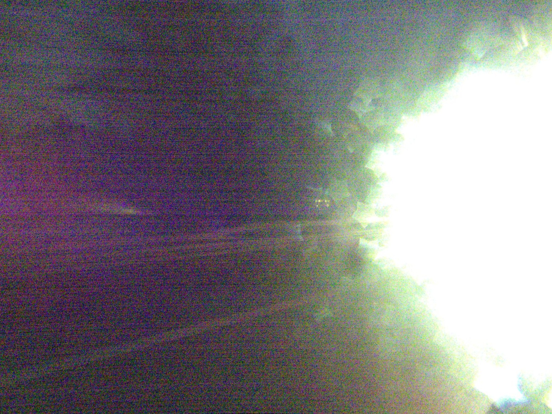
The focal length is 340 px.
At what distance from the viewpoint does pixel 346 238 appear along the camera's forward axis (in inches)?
459

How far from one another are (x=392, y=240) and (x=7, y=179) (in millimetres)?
13210

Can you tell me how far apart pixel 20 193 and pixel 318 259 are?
9089 millimetres

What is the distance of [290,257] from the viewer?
9.51 m

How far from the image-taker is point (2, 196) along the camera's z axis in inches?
370

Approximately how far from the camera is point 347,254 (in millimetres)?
10885

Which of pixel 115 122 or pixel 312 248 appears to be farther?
pixel 115 122

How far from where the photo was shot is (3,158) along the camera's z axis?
882cm

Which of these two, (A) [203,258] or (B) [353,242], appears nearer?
(A) [203,258]

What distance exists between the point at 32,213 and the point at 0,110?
280cm

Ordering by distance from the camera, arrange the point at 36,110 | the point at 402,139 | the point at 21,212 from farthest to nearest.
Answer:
1. the point at 402,139
2. the point at 21,212
3. the point at 36,110

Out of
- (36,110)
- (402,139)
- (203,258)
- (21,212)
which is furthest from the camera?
(402,139)

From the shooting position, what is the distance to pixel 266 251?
9692mm

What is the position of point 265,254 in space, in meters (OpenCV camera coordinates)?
(-0.29, 1.26, 9.52)

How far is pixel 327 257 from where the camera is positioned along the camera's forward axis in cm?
1023

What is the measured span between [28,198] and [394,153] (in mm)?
42422

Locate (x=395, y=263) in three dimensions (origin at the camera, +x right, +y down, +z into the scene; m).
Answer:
(3.24, 1.47, 9.52)

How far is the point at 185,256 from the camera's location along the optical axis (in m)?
7.46

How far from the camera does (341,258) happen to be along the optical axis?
34.3 ft

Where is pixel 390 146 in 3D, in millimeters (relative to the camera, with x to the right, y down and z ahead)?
(14626, -7474, 44701)

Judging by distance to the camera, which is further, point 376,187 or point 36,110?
point 376,187

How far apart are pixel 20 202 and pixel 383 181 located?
25220 millimetres

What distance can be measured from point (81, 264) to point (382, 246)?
9.90 m
